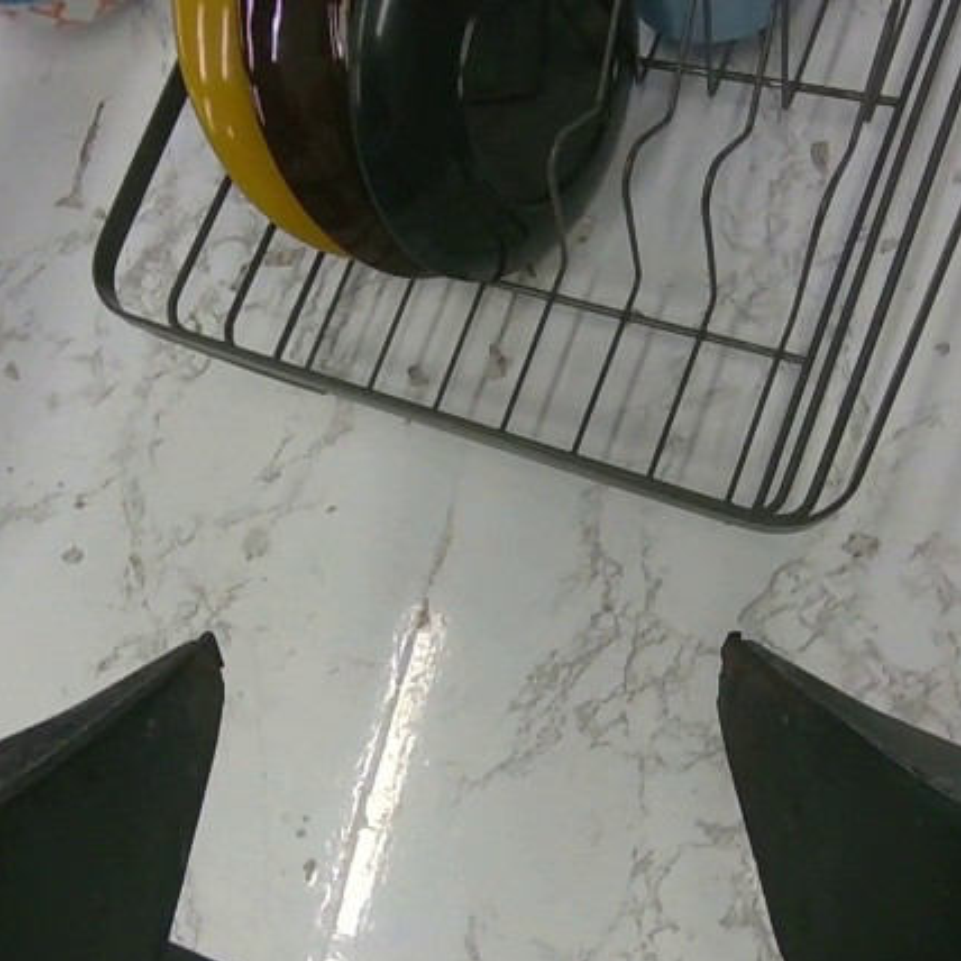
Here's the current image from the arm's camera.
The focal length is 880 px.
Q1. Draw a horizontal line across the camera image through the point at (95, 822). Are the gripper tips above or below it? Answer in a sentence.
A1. The gripper tips appear above the point at (95, 822) in the camera image.

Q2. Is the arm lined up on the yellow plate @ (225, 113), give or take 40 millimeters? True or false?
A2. false

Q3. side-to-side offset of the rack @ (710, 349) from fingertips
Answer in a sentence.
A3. With respect to the gripper tips, the lateral displacement of the rack is 97 millimeters right.

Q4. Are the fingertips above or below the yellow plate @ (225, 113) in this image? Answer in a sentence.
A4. In the image, the fingertips are below the yellow plate @ (225, 113).

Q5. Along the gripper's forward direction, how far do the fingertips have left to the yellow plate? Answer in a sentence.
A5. Moving straight along its axis, the tool tip reaches the level of the yellow plate after 216 millimeters.

